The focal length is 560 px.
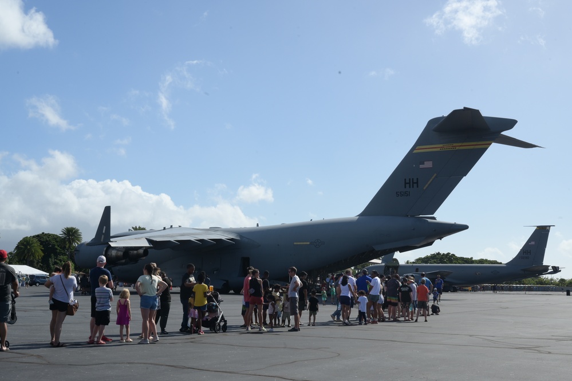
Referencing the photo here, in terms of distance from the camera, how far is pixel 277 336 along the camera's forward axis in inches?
487

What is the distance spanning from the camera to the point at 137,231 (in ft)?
107

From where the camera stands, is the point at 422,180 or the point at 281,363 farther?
the point at 422,180

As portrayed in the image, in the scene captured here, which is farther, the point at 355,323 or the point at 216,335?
the point at 355,323

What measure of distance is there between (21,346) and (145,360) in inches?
112

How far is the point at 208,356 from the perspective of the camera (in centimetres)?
883

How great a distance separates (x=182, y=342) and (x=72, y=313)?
2089 millimetres

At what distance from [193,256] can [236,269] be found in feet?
8.46

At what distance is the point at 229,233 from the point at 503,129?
1566 centimetres

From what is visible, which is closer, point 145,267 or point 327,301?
point 145,267

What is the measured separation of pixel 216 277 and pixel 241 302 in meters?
7.18

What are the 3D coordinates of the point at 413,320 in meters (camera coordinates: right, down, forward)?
(3.99, 4.06, 17.61)

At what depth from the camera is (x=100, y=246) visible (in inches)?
1220

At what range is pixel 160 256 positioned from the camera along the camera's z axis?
32.0 metres

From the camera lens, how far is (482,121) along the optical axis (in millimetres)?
24125

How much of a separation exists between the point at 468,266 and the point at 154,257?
1186 inches

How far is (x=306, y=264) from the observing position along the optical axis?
29.0 m

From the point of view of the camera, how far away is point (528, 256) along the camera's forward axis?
4725 centimetres

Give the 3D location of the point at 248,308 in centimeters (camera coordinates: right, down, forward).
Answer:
(-92, 288, 1377)

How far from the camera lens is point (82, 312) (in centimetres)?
1805

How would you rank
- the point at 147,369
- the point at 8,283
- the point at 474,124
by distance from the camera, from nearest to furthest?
the point at 147,369 < the point at 8,283 < the point at 474,124

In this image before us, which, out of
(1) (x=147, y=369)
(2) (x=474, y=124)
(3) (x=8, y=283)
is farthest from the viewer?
(2) (x=474, y=124)

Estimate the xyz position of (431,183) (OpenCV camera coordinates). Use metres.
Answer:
(6.82, -0.35, 26.44)
